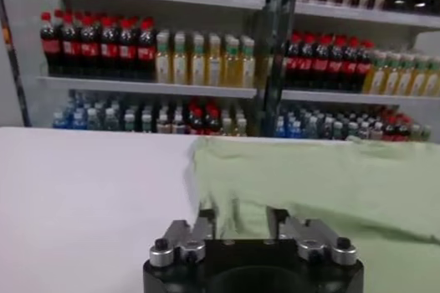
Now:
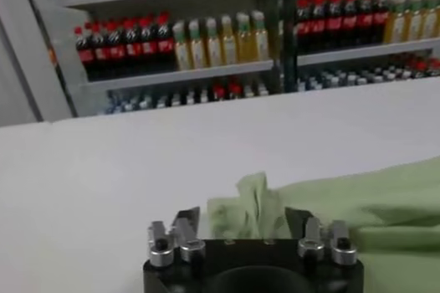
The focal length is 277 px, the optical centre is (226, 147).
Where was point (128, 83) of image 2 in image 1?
[96, 85]
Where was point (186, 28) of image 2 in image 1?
[171, 39]
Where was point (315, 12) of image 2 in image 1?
[305, 50]
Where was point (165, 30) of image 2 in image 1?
[147, 37]
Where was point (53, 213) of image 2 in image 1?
out of view
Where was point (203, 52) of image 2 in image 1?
[186, 68]
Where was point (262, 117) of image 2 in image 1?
[261, 165]
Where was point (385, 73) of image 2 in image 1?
[359, 120]
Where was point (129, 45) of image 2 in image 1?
[104, 45]
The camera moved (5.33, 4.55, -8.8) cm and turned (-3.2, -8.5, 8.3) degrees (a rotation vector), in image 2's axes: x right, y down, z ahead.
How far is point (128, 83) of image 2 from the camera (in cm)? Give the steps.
Same point in image 1: (96, 85)
Lens distortion: small
Without the rotation = (96, 85) rotated by (3.2, 8.5, -8.3) degrees = (134, 88)
Parallax in x = 134 - 128 = 6 px, too small to triangulate
Depth by eye ~ 125.2 cm
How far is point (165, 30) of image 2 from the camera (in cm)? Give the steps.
Same point in image 1: (147, 37)
Lens distortion: small
Without the rotation = (147, 37) rotated by (3.2, 8.5, -8.3) degrees = (173, 33)
Parallax in x = 173 - 165 = 8 px, too small to triangulate
Depth by eye ~ 120.2 cm
